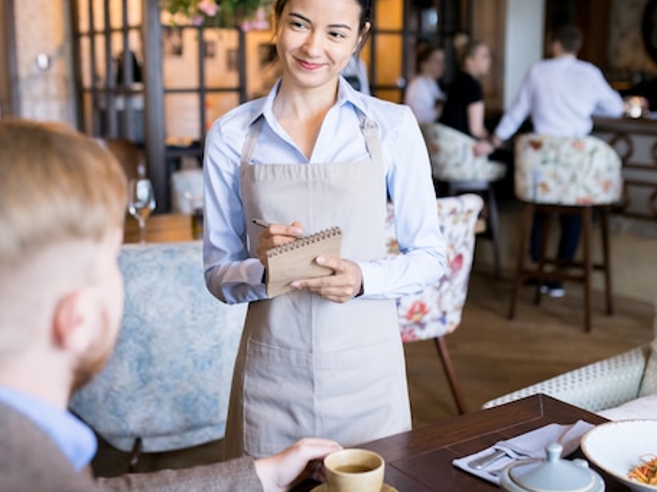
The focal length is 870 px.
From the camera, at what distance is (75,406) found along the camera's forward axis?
285cm

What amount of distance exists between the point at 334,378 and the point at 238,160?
45 centimetres

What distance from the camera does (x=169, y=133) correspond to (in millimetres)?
6081

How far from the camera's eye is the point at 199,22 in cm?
471

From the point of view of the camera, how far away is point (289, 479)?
48.2 inches

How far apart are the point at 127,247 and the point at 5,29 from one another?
4.64 m

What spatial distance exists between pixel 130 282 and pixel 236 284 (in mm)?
1080

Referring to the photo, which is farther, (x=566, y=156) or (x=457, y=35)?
(x=457, y=35)

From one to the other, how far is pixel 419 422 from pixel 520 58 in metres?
4.87

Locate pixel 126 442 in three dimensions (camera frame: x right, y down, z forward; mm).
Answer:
(-696, 676, 2960)

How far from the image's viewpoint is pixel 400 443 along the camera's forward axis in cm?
140

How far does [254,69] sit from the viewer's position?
709cm

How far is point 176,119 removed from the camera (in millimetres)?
6094

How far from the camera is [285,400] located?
1.61 meters

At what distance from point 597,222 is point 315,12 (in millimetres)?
5412

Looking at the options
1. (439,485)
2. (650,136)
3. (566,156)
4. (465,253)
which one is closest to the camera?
(439,485)

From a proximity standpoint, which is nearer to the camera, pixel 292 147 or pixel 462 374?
pixel 292 147

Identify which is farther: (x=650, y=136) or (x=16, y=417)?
(x=650, y=136)

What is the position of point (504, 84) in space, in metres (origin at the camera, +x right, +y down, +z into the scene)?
(1.50, -1.38, 7.49)

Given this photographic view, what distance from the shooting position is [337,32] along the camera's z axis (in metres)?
1.59

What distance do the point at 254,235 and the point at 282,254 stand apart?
0.89 feet

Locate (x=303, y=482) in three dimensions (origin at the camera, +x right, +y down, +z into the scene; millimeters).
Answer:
(-36, 344, 1262)

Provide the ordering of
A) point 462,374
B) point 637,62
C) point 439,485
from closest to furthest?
point 439,485 < point 462,374 < point 637,62
